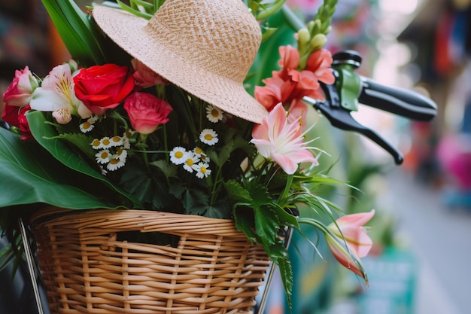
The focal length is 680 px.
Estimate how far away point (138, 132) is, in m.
1.020
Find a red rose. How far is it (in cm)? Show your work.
Position in the image: (103, 86)
Edges: (75, 93), (132, 79)
Apparent size = sqrt((132 - 75)**2 + (93 - 79)**2) = 59 px
Actual size ~ 8.6 cm
Depth = focal length * actual size / apparent size = 680 * 8.6 / 59 = 99.1 cm
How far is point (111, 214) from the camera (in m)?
0.979
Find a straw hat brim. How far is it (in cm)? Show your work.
Position in the image: (177, 65)
Edges: (92, 12), (261, 119)
Apparent size = sqrt((261 - 92)**2 + (119 - 12)**2) = 200 px
Actual size ~ 29.9 cm
Depth = focal length * actual size / apparent size = 680 * 29.9 / 200 = 101.7 cm
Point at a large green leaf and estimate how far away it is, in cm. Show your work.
Position in the image: (74, 159)
Edges: (26, 117), (139, 205)
Apparent size = sqrt((139 - 26)**2 + (205 - 117)**2) = 143 px
Actual size ~ 21.0 cm
Depth = focal length * actual size / apparent size = 680 * 21.0 / 143 = 99.9 cm
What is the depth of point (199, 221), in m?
0.987
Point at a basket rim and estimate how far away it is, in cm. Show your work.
Position in the image: (133, 220)
Edges: (31, 215), (244, 235)
Apparent size = sqrt((244 - 31)**2 + (235 - 215)**2) = 214 px
Actual size ~ 30.9 cm
Depth = focal length * actual size / apparent size = 680 * 30.9 / 214 = 98.2 cm
